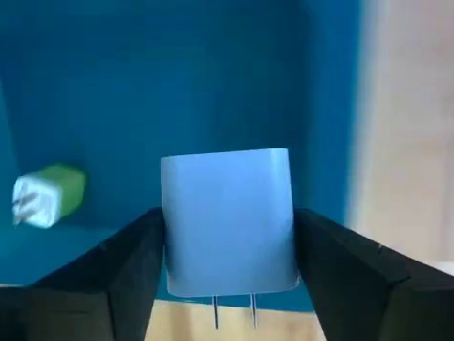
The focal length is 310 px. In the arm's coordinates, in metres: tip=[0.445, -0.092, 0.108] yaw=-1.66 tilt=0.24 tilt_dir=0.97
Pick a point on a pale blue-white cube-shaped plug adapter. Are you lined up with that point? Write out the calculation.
Pale blue-white cube-shaped plug adapter: at (227, 220)
Where the gripper would land: (235, 225)
Offset right in the picture: about -0.002 m
Offset up in the picture: about 0.006 m
Picture right, in the arm's axes = (cos(yaw), sin(yaw)) = (cos(-1.66), sin(-1.66)) = (-0.089, -0.996)
Picture up, in the arm's axes = (-sin(yaw), cos(yaw)) = (0.996, -0.089)
Move = offset right * picture right + offset up * picture up = -0.002 * (-0.089, -0.996) + 0.006 * (0.996, -0.089) = (0.006, 0.001) m
Target = tip + move = (0.445, -0.092) + (0.006, 0.001) = (0.451, -0.091) m
Distance to move = sqrt(0.006^2 + 0.001^2) = 0.006 m
Lined up (within 0.02 m)? 0.006 < 0.02, so yes
